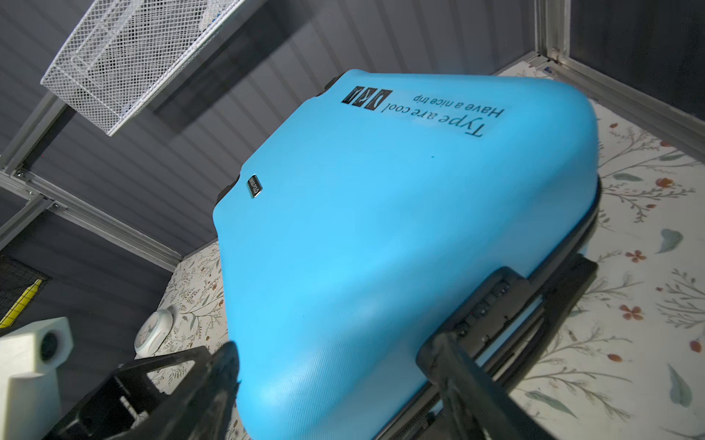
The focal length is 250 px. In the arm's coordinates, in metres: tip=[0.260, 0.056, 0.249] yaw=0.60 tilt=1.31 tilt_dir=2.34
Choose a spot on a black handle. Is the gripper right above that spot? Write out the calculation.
Black handle: at (571, 288)
Spot straight below the gripper: (437, 411)
Offset right in the picture ≈ 0.120 m
Offset up in the picture ≈ 0.067 m
Picture right, in the arm's axes = (cos(yaw), sin(yaw)) = (cos(0.60), sin(0.60)) = (0.825, 0.565)
Picture up, in the arm's axes = (-sin(yaw), cos(yaw)) = (-0.565, 0.825)
Move = offset right * picture right + offset up * picture up = 0.120 * (0.825, 0.565) + 0.067 * (-0.565, 0.825) = (0.061, 0.123) m
Goal = tip + move = (0.260, 0.056) + (0.061, 0.123) = (0.321, 0.179) m
Length of the move = sqrt(0.061^2 + 0.123^2) = 0.137 m
Lined up (within 0.02 m)? 0.137 >= 0.02, so no
